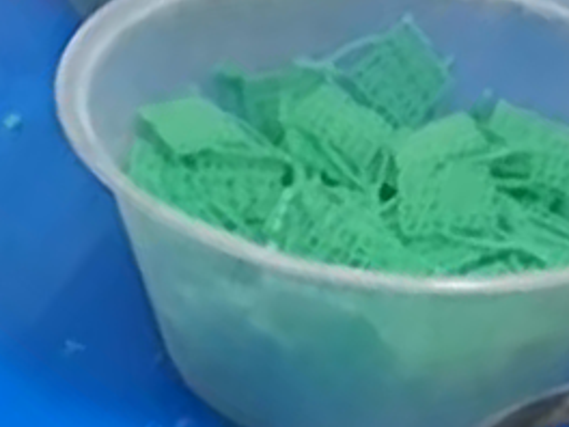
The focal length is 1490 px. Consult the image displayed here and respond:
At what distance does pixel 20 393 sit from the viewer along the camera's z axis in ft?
1.271

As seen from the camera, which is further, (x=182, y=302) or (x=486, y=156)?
(x=486, y=156)

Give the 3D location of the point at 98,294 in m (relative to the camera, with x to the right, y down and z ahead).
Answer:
(-0.052, 0.023, 0.420)

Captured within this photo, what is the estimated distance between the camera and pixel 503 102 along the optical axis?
43.4 centimetres

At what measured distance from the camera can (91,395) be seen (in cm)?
38.7

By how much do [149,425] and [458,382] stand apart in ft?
0.266

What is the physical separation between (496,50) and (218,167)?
0.102 m

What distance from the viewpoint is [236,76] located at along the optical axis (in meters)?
0.438

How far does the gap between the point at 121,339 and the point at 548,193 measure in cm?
12.5

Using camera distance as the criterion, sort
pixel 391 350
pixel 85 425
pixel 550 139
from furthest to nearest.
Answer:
pixel 550 139 > pixel 85 425 > pixel 391 350

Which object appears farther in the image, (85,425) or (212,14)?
(212,14)

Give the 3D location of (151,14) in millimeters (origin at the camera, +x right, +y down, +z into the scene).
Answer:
(-36, -55, 412)

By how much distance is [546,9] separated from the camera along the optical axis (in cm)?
42.9

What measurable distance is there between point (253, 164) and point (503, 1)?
3.81 inches

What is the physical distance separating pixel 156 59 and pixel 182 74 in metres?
0.014

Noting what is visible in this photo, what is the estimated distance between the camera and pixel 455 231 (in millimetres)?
386

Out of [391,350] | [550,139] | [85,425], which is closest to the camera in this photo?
[391,350]

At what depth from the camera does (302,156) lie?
411 millimetres

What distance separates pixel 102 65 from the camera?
39.1 centimetres

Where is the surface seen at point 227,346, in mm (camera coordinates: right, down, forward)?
(-14, 32, 361)

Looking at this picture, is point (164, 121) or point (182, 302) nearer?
point (182, 302)

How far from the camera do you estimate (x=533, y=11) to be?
0.433 meters

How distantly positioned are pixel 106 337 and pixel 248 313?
0.070 m
